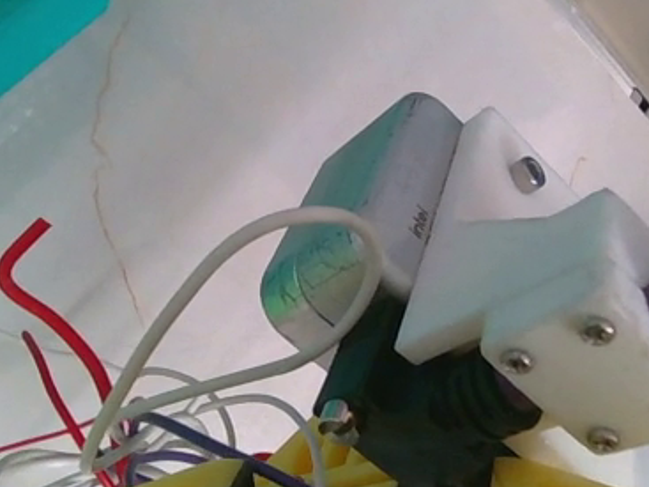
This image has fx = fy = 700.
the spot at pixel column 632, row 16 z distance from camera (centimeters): 49
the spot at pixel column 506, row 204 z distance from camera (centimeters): 10
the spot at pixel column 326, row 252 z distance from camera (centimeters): 9
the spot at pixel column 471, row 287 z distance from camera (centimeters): 8
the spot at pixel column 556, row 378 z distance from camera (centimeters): 7
